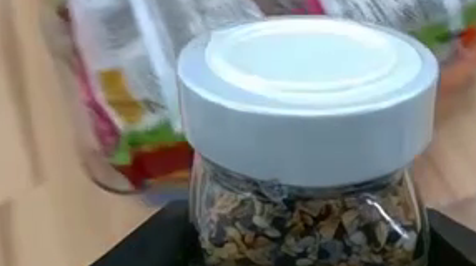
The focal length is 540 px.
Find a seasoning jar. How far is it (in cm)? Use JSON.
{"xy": [308, 90], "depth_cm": 8.1}
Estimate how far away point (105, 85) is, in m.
0.272
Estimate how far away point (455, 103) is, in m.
0.363
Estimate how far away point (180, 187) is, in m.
0.308
